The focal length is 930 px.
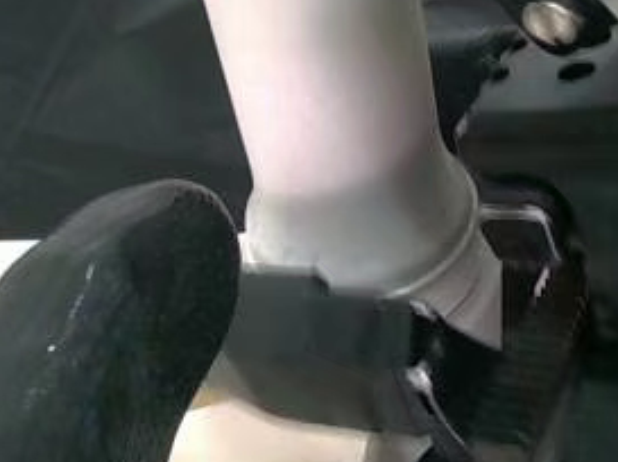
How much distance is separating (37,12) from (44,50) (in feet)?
0.082

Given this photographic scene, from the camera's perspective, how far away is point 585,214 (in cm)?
15.5

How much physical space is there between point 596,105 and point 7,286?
99 mm

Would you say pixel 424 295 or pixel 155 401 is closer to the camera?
pixel 155 401

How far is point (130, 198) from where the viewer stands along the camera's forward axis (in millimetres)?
91

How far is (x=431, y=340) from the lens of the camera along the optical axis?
13.9 cm

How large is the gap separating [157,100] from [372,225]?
0.468 feet

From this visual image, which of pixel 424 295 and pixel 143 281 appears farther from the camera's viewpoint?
pixel 424 295

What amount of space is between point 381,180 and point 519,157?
2.5 cm

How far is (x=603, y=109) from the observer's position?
0.140m

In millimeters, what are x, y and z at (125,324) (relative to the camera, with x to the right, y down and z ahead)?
(-14, 7, 73)

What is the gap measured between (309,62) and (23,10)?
219 mm

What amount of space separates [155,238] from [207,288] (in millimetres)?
12

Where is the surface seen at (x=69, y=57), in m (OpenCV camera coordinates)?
(-0.081, -0.059, 0.316)

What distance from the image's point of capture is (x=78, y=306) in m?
0.070

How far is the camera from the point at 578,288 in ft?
0.522

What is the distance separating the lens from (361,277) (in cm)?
17.0

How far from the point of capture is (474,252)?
16.9 centimetres

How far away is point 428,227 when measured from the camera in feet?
0.549

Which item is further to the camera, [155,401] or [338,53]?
[338,53]

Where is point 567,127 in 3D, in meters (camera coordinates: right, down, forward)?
(0.042, -0.017, 0.147)
